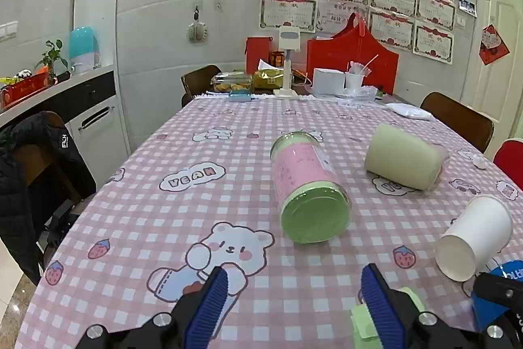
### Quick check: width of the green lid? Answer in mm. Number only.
63

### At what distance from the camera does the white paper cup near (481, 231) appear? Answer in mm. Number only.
194

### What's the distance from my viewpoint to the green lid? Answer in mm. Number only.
223

